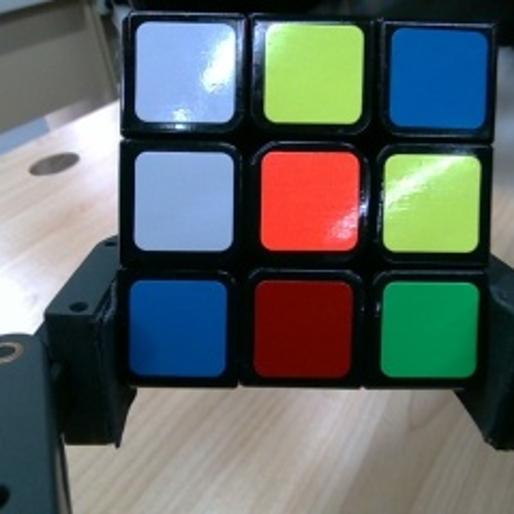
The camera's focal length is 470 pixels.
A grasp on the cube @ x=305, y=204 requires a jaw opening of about 16 mm.
